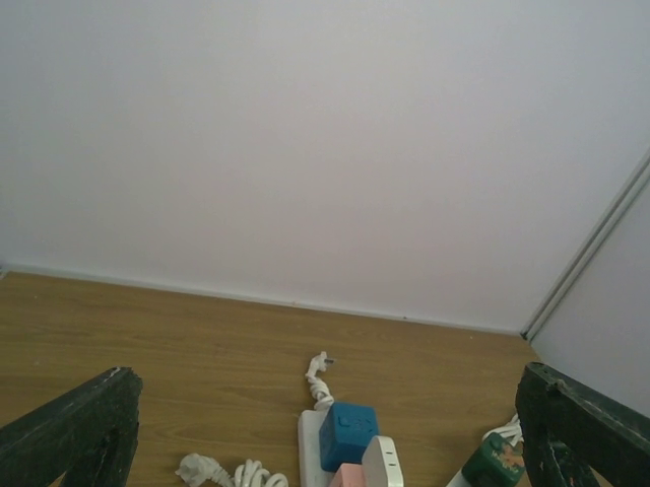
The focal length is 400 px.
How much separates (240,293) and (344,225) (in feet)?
0.811

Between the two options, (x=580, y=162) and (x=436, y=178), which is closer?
(x=436, y=178)

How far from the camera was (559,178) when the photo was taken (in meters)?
0.815

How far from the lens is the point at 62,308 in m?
0.614

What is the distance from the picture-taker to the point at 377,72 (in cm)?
63.2

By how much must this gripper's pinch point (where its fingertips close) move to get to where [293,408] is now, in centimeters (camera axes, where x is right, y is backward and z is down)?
(-4.6, -49.7, 20.5)

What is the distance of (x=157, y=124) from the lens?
1.988 feet

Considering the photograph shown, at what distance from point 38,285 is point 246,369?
36.6 centimetres

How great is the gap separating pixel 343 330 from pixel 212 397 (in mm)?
309

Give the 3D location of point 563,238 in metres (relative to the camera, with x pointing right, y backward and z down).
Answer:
(0.551, -0.909, -0.020)

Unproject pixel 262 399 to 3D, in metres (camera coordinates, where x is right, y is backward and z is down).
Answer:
(-0.090, -0.588, 0.224)

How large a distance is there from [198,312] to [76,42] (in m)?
0.444

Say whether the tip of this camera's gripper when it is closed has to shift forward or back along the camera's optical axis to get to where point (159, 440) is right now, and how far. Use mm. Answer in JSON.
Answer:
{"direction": "forward", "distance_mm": 390}

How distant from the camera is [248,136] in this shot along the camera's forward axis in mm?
644

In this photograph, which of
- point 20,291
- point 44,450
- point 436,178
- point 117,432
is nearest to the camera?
point 44,450

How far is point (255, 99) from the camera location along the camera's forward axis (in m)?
0.616

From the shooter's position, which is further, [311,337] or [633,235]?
[633,235]

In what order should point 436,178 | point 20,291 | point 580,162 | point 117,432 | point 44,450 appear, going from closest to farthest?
point 44,450 → point 117,432 → point 20,291 → point 436,178 → point 580,162

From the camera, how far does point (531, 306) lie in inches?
39.67

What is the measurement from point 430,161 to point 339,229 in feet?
0.688

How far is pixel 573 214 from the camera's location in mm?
876

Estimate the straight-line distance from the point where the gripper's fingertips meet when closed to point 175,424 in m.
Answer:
0.497

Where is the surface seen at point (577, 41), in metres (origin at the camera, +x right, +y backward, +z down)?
(0.433, -0.672, -0.353)

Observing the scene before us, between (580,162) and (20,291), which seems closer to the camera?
(20,291)

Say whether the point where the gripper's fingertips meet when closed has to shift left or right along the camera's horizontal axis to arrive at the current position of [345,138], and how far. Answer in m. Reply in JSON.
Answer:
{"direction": "right", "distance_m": 0.037}

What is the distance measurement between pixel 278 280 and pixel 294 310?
2.68 inches

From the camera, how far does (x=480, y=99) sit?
2.269ft
